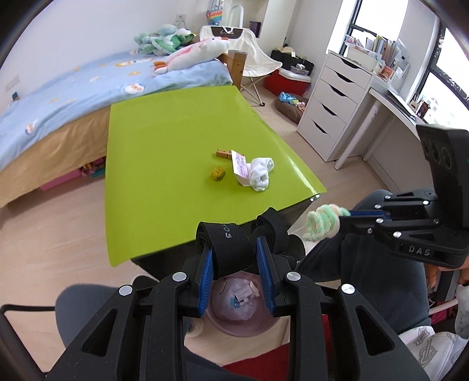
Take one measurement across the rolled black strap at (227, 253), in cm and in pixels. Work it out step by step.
Actual size ~ 3.5 cm
Opposite edges: (213, 223), (236, 272)
Apparent size = sqrt((236 - 213)**2 + (272 - 223)**2) = 54 px
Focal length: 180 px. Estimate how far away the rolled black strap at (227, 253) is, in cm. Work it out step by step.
Depth = focal length * actual size / apparent size = 180 * 3.5 / 54 = 11.7 cm
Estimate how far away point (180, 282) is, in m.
0.074
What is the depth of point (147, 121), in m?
0.439
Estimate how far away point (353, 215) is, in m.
0.153
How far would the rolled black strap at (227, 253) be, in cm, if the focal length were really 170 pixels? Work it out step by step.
Depth = focal length * actual size / apparent size = 170 * 3.5 / 54 = 11.0 cm
